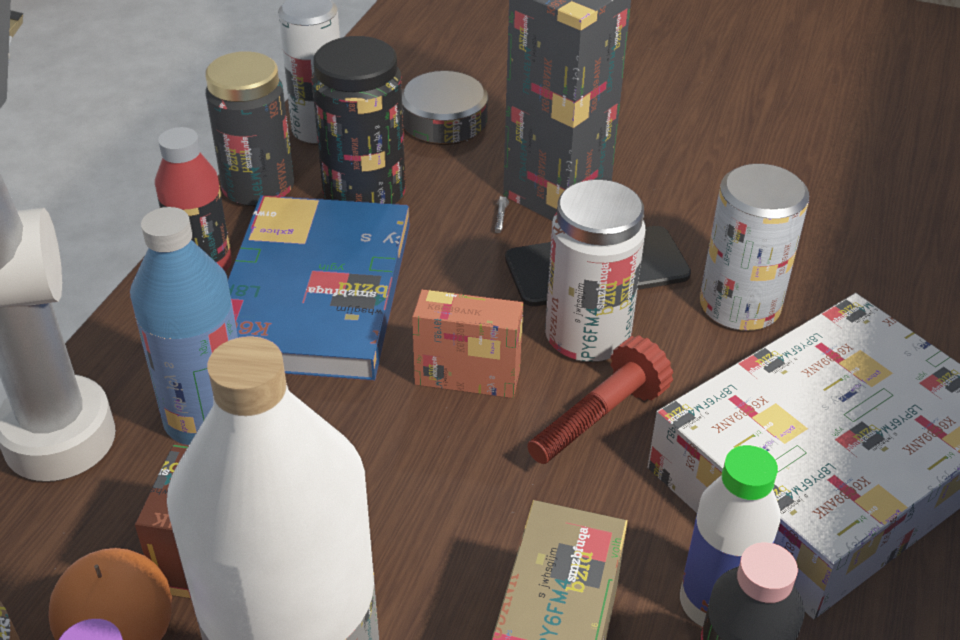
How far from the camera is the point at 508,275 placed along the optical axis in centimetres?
99.4

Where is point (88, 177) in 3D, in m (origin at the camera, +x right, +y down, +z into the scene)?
(-0.814, -0.296, 2.450)

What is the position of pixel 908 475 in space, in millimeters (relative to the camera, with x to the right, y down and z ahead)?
(276, 100, 759)

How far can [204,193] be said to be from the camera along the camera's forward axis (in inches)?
36.65

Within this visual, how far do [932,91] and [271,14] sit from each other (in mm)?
2080

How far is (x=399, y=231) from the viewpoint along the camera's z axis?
99.9 centimetres

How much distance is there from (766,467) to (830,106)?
0.63 metres

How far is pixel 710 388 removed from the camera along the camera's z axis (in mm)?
815

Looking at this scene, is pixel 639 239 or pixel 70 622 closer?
pixel 70 622

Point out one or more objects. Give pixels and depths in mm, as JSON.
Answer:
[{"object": "jar", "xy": [249, 127], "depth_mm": 996}, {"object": "bottle", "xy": [271, 511], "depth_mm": 491}]

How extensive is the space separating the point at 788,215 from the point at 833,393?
139 mm

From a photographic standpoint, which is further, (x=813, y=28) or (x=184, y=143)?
(x=813, y=28)

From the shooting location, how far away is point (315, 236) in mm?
993

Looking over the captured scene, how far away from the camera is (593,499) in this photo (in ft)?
2.69

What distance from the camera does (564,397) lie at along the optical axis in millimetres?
891

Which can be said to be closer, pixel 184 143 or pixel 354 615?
pixel 354 615

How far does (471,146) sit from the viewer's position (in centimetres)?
113.3

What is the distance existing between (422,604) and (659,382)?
241 mm
